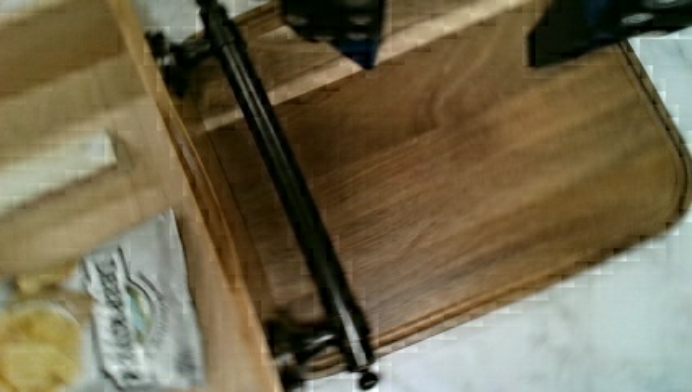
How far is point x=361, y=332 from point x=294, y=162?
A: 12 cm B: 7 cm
A
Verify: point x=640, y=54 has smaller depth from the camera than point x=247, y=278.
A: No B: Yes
A
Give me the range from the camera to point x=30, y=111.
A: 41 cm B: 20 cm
A
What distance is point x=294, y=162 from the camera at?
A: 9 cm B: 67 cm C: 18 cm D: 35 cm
D
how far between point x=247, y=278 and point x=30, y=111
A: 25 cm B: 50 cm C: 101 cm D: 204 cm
A
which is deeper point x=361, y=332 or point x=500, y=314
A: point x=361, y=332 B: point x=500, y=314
B
